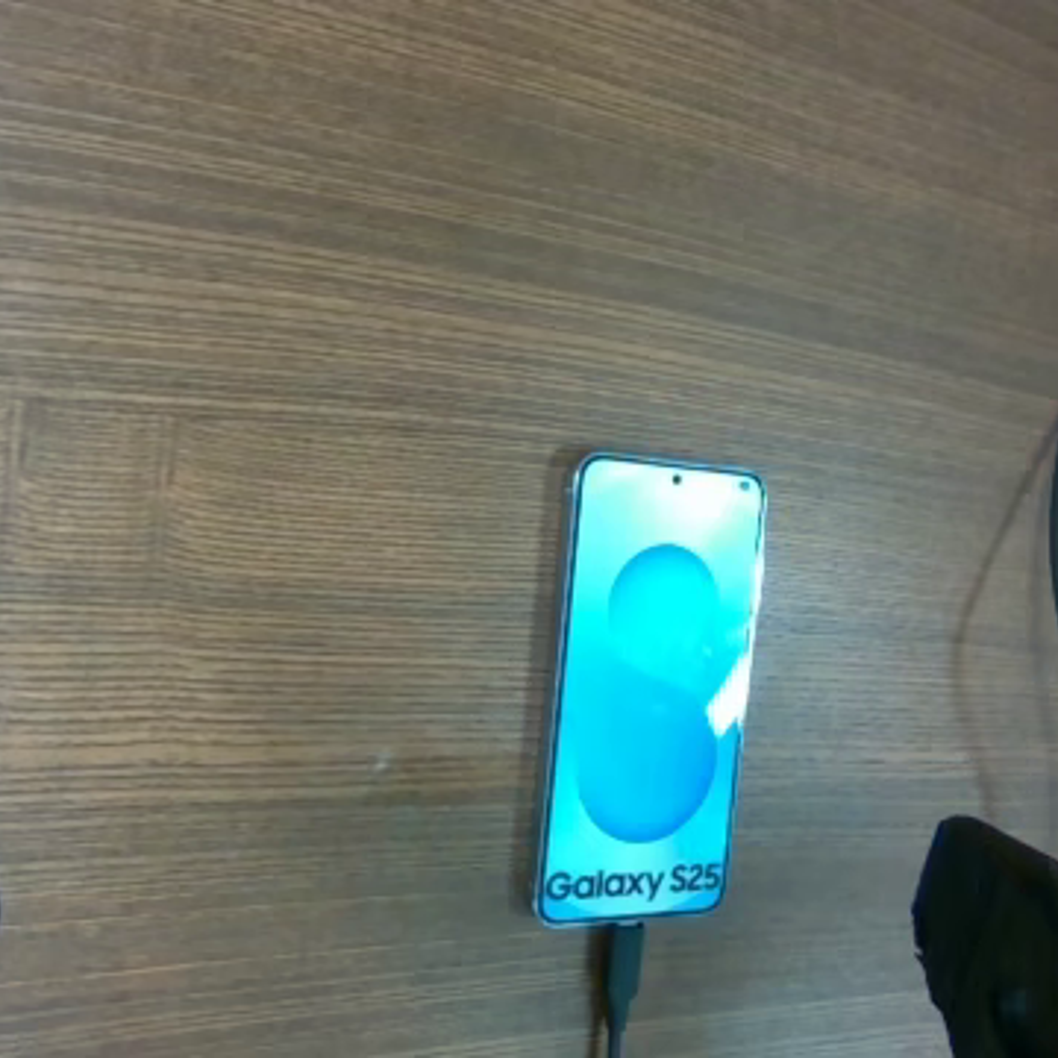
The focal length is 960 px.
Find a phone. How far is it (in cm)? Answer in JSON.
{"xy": [659, 601], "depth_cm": 30.1}
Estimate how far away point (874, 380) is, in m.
0.341
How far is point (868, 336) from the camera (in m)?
0.339
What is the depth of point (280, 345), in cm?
26.1
